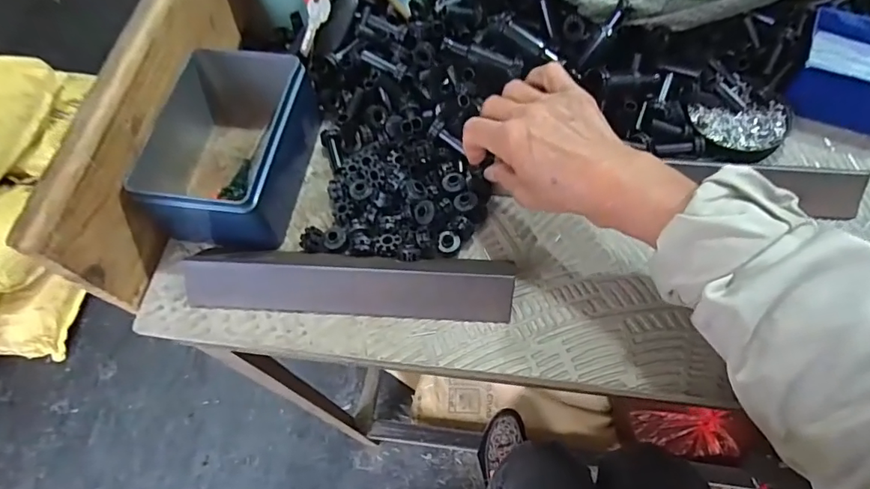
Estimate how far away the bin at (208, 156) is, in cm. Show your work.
Edges: (225, 50), (226, 247)
Real size ≈ 15.8 cm
Apparent size = √((226 − 225)² + (247 − 50)²) = 197 px
Focal length ≈ 490 px
Distance from the camera = focal length × real size ÷ apparent size = 490 × 15.8 ÷ 197 = 39.3 cm
